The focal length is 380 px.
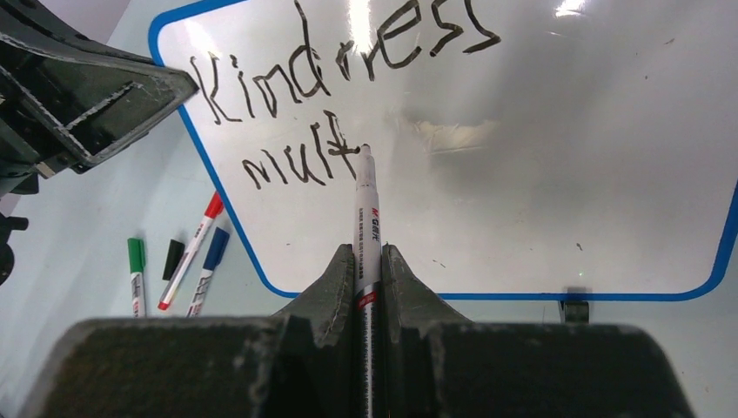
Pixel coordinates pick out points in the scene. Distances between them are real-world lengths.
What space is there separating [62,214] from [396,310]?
0.564 meters

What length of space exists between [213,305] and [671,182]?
35.3cm

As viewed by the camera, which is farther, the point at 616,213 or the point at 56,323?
the point at 56,323

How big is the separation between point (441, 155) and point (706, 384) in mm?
199

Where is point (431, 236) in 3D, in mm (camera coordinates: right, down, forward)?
(36, 15, 230)

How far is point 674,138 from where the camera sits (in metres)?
0.168

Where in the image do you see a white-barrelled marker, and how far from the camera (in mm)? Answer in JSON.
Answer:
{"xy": [365, 219], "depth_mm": 137}

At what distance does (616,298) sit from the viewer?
0.216m

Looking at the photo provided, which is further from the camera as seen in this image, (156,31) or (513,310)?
(513,310)

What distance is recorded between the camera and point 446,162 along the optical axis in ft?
0.663

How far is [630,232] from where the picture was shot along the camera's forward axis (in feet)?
0.640

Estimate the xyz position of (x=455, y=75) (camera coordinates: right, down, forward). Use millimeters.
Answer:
(40, -65, 177)

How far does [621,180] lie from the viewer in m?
0.183

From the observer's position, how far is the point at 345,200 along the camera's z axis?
0.235 m

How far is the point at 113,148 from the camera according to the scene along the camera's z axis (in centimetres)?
22.6

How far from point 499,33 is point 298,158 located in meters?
0.128

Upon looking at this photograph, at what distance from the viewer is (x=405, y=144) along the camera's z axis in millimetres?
203

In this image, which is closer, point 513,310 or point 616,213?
point 616,213
